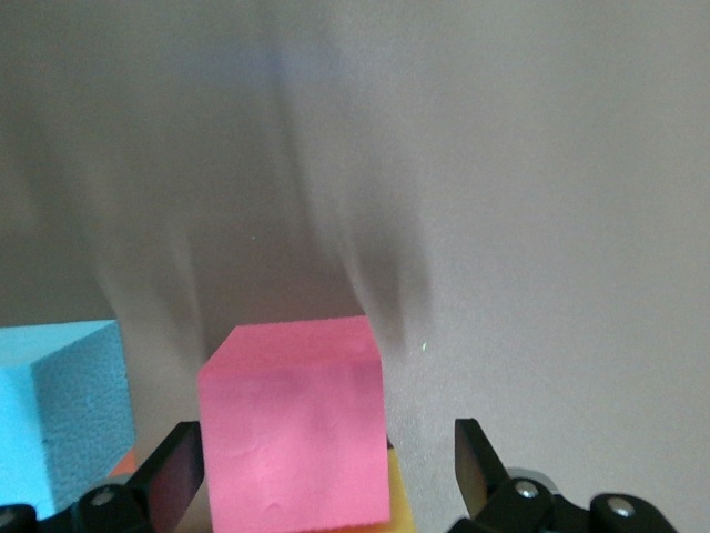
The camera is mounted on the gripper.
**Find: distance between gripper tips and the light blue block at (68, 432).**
9.1cm

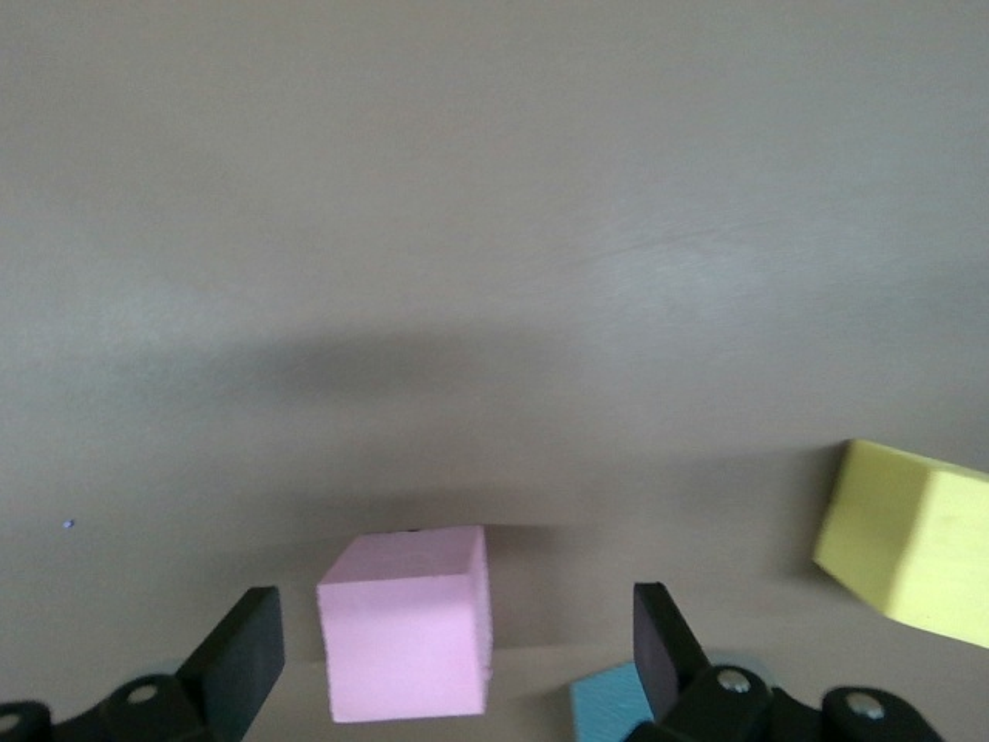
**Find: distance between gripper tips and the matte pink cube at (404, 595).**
7.3cm

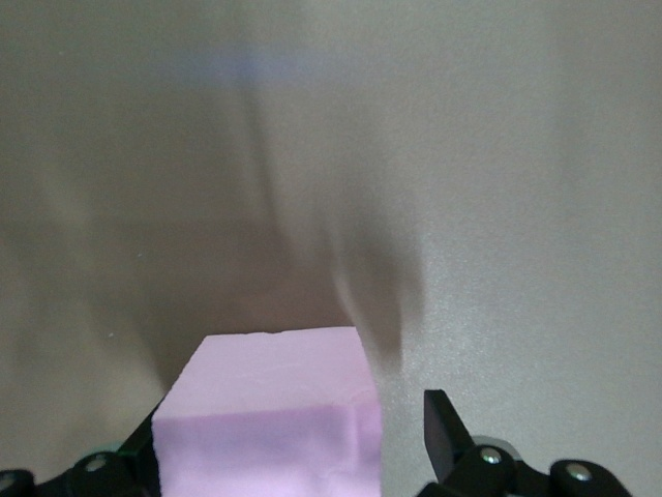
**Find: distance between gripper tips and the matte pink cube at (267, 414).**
5.9cm

